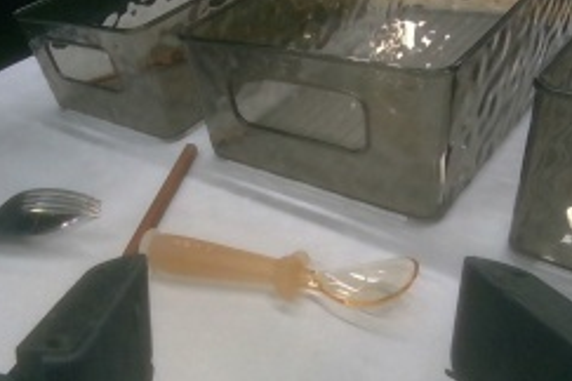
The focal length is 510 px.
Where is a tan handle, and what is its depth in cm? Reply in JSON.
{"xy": [184, 257], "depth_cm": 24.3}
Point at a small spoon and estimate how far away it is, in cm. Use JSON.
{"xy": [361, 285], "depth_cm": 22.4}
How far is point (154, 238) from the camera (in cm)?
25.3
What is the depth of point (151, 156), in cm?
33.9
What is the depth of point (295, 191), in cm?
28.1
